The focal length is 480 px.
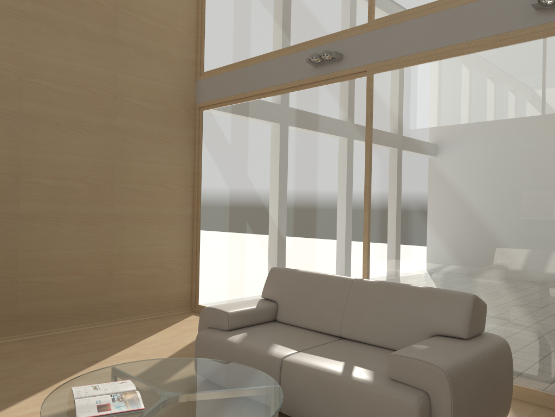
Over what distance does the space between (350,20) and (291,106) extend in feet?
3.41

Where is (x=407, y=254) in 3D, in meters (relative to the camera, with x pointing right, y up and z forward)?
(1.12, -0.39, 4.13)

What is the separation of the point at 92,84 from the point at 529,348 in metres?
4.86

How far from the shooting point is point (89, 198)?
526cm

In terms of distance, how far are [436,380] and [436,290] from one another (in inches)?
31.5

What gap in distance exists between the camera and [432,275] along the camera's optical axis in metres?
3.97

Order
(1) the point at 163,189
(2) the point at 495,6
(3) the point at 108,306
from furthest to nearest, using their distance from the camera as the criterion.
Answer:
1. (1) the point at 163,189
2. (3) the point at 108,306
3. (2) the point at 495,6

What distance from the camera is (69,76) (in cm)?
509

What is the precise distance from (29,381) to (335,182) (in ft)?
10.2

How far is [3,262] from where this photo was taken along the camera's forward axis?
15.3 ft

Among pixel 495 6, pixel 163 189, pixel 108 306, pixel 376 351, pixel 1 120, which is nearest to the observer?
pixel 376 351

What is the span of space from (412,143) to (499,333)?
5.42 feet

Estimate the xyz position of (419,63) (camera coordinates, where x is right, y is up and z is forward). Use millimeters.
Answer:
(1205, 1232, 4085)

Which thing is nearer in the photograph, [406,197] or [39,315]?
[406,197]

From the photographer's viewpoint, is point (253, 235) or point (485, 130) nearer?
point (485, 130)

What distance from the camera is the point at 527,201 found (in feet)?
11.4

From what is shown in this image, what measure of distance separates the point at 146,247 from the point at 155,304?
719 mm

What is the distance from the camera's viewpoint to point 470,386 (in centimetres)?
254

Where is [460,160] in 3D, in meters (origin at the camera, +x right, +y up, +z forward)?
(1.46, 0.38, 3.82)

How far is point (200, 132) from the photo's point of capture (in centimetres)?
623

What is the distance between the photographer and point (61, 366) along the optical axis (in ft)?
13.1

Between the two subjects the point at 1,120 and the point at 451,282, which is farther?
the point at 1,120

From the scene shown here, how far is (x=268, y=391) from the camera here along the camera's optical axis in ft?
8.37
